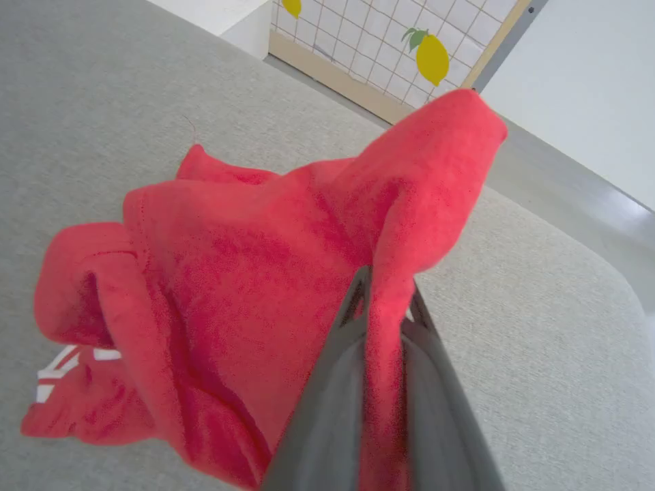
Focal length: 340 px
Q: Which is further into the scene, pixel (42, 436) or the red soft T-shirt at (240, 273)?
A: pixel (42, 436)
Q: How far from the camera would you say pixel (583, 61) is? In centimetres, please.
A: 70.6 centimeters
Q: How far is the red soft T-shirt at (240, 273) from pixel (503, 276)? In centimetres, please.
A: 24.9 centimeters
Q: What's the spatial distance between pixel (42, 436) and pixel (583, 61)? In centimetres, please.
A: 104.7 centimeters
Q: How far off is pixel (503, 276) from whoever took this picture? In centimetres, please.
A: 29.5 centimeters
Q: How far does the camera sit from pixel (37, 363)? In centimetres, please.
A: 19.0 centimeters
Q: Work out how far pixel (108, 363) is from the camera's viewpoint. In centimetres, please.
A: 16.5 centimeters
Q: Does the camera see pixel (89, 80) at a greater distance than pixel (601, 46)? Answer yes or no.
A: no
